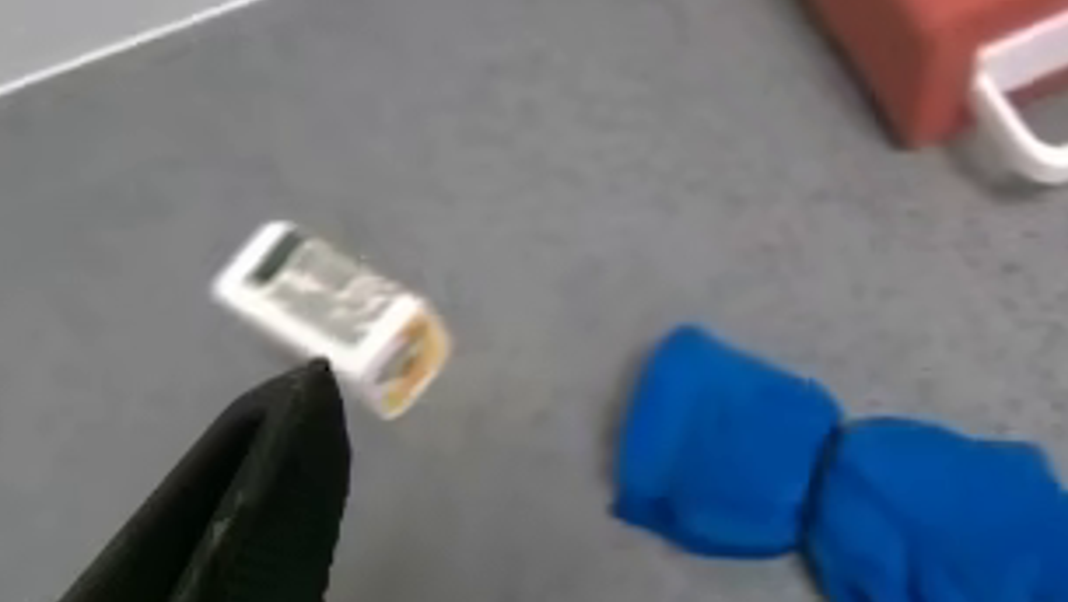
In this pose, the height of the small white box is four centimetres.
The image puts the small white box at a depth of forty-two centimetres.
